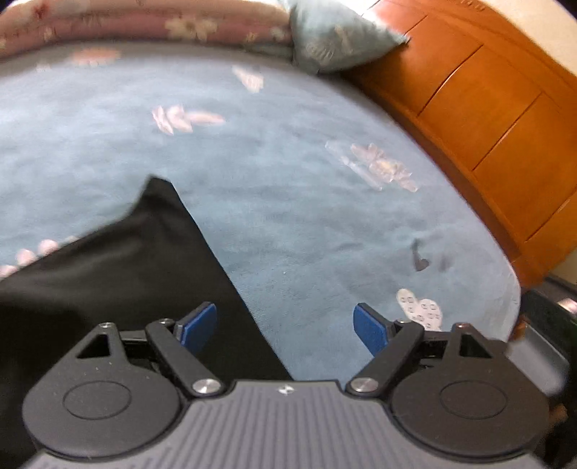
- what's the real distance the spot at (x=56, y=241) to the spot at (x=478, y=86)
[centimetres] Roughly is fine. Don't use digits.
- ninety-five centimetres
- which one is more distant the spot at (x=412, y=77) or the spot at (x=239, y=364)
- the spot at (x=412, y=77)
- Guess how far the spot at (x=56, y=241) is from the lens. [centimetres] Roughly is fine. Don't use digits.
- seventeen centimetres
- Estimate, in the real 3D scene, the distance from the spot at (x=222, y=208) to the spot at (x=412, y=77). [centimetres] Roughly is fine. Don't use digits.
- eighty centimetres
